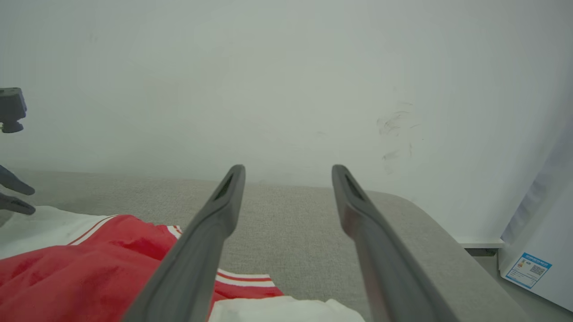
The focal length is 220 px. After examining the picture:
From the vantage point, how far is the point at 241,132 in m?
0.567

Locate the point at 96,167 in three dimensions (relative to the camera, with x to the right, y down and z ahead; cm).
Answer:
(-52.2, 2.3, 58.4)

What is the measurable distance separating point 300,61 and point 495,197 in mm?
781

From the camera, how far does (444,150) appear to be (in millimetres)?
618

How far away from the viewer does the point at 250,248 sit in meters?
0.266

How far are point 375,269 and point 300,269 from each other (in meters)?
0.209

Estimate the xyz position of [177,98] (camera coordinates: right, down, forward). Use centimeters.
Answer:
(-26.3, -14.7, 52.6)

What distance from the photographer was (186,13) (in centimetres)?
45.9

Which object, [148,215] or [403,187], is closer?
[148,215]

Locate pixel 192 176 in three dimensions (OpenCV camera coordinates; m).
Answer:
(-0.260, 0.050, 0.607)

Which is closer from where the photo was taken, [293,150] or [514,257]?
[293,150]

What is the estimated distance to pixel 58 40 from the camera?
1.521 feet

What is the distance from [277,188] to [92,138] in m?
0.520

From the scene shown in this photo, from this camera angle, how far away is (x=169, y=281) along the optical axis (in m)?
0.056

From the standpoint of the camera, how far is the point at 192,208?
0.326 m

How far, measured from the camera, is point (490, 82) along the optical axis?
21.55 inches

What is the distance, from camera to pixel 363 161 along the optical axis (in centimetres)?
61.6

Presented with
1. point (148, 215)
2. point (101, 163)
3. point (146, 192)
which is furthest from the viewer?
point (101, 163)

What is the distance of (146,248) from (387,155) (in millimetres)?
593

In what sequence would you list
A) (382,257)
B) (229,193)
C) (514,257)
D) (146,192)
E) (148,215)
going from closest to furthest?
(382,257) → (229,193) → (148,215) → (146,192) → (514,257)

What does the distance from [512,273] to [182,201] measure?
110.3 centimetres

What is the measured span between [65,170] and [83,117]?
17.8 cm
